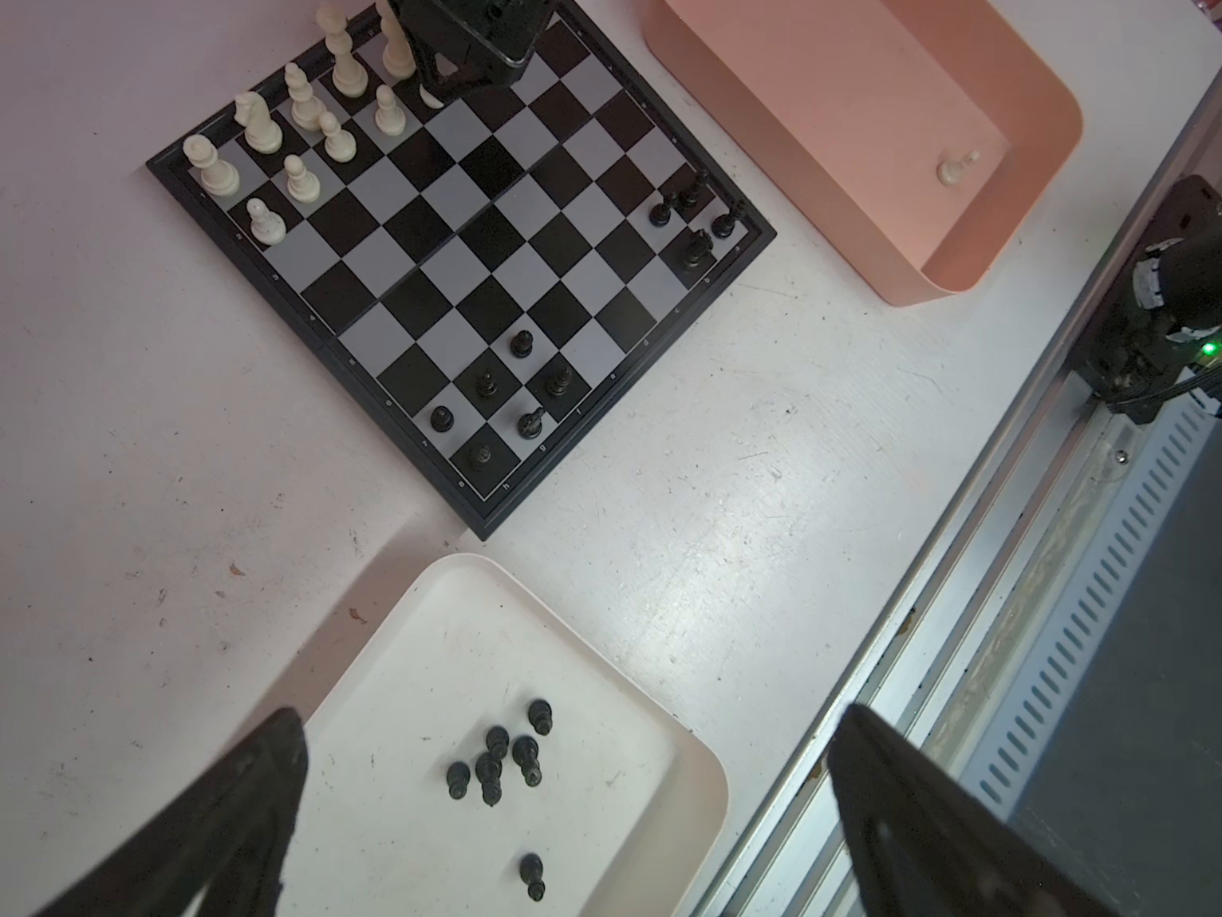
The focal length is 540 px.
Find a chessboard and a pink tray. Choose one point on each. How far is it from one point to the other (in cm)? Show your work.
Chessboard: at (478, 232), depth ≈ 29.8 cm
Pink tray: at (866, 73), depth ≈ 38.3 cm
Difference in the image plane ≈ 29.8 cm
Depth difference = 38.3 − 29.8 = 8.5 cm
Straight-line distance = √(difference in the image plane² + depth difference²) = √(29.8² + 8.5²) = 31.0 cm
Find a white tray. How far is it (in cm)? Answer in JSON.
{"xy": [398, 854], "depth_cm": 26.7}
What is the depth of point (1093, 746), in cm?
34.2
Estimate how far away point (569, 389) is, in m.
0.296
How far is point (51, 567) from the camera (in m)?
0.261
